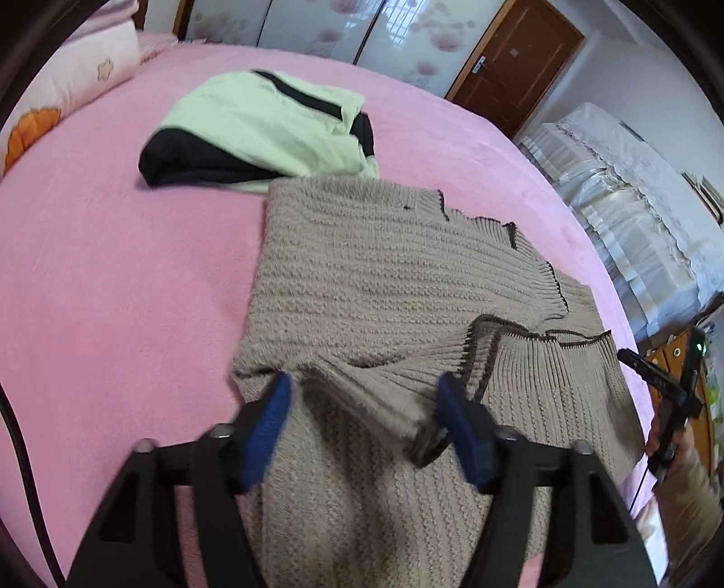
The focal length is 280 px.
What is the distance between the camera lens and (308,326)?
0.177m

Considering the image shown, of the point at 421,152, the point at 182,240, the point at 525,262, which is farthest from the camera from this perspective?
the point at 421,152

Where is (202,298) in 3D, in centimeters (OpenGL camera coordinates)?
(-11.3, 0.6, -17.6)

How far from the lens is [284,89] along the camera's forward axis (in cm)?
33.4

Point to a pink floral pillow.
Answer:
[68,91]

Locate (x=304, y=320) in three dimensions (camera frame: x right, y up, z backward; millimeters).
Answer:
(-36, -8, -179)

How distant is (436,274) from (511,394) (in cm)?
12.6

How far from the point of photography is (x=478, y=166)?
0.551m

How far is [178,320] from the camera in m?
0.161

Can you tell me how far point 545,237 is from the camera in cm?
47.3

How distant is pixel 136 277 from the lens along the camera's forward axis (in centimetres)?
16.2

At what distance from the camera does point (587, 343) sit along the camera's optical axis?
303 mm

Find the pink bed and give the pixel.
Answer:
(113,271)

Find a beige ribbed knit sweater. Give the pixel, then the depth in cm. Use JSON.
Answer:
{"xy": [362, 271], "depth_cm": 21.9}

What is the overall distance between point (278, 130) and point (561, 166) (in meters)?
1.678

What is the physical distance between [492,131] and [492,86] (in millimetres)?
1671

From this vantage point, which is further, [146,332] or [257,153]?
[257,153]

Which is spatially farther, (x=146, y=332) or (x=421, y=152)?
(x=421, y=152)

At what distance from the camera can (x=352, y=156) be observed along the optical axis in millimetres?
274

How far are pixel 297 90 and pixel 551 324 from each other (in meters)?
0.509
